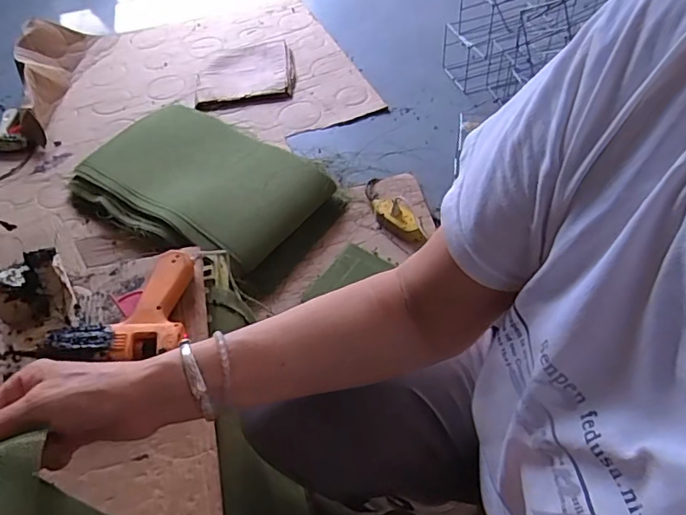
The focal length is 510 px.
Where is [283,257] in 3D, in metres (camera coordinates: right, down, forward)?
(-0.126, -0.001, 1.091)

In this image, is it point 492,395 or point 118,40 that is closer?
point 492,395

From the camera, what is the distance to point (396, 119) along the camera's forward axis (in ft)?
4.501

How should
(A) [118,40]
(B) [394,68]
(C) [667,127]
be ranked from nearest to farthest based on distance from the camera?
1. (C) [667,127]
2. (B) [394,68]
3. (A) [118,40]

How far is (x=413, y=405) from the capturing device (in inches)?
18.43

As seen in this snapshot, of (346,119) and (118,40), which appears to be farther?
(118,40)

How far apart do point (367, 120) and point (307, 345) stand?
1.089 m

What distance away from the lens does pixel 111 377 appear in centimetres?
33.7

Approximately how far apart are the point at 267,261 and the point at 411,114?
0.603 meters

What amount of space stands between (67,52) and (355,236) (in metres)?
1.182

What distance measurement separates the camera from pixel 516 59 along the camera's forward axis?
129.0cm

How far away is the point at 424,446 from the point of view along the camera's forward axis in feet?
1.556

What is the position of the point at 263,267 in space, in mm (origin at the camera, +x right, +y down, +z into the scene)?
(-164, 21, 1065)

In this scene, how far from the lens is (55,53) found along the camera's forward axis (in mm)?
1594

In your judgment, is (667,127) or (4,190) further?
(4,190)

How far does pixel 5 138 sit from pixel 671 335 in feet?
5.391

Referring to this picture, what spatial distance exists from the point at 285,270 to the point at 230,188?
0.218m

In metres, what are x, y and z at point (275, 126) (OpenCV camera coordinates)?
(-0.182, -0.351, 1.371)

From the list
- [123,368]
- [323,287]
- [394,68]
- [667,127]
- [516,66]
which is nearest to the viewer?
[667,127]

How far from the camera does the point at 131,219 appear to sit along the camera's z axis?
113.0cm

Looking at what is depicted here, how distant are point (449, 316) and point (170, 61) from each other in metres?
1.538

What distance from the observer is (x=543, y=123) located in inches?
11.11

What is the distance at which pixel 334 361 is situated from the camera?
0.391 m
